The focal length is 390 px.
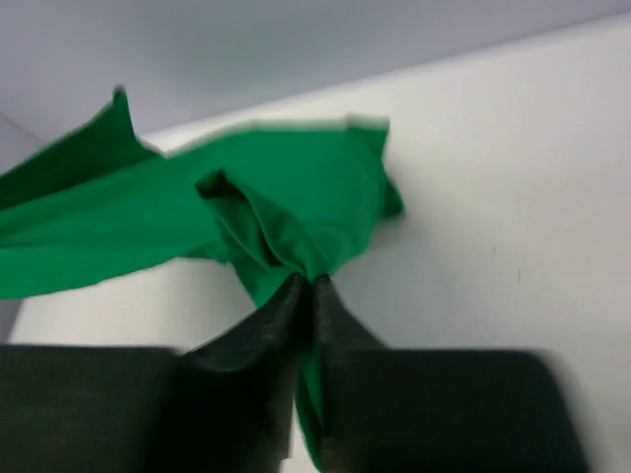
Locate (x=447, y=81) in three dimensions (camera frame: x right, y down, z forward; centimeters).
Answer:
(16.6, -20.7, 52.2)

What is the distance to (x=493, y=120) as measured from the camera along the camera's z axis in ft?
1.551

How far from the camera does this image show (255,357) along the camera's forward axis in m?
0.072

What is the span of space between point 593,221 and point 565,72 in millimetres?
196

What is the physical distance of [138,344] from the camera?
1.809 feet

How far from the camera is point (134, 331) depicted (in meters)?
0.564

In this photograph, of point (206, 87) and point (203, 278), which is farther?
point (206, 87)

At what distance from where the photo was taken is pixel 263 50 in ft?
1.845

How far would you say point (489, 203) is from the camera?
43.6cm

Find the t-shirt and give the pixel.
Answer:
(286,197)

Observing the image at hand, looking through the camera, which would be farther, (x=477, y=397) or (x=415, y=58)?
(x=415, y=58)

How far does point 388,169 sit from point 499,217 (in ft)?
0.488

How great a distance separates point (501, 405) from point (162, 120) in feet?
2.653

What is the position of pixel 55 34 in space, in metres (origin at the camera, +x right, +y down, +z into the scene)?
(-0.394, -0.291, 0.560)

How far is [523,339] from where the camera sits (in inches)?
14.70

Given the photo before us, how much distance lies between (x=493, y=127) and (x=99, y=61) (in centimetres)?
59.5

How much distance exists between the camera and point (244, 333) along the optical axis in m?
0.088

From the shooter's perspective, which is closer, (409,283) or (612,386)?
(612,386)
